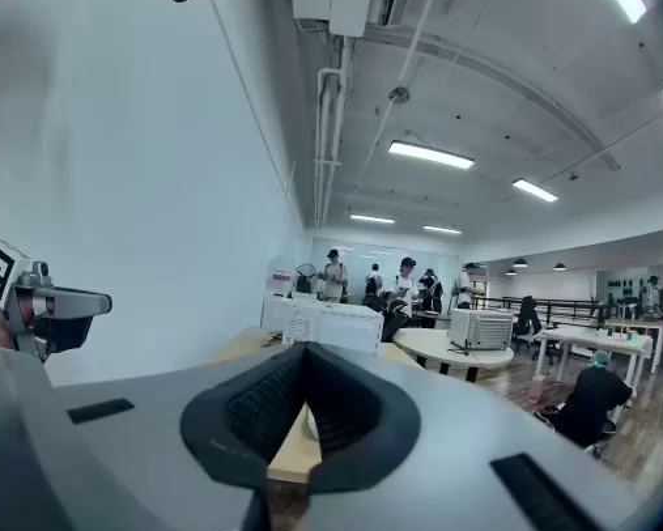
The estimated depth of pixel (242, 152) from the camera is 1.015 metres.
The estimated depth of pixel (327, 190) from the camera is 3.667 metres.
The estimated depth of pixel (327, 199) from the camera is 4.122 metres.
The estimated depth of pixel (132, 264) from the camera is 0.407 metres.
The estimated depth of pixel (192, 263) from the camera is 0.729 metres.
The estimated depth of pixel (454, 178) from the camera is 4.091 metres.
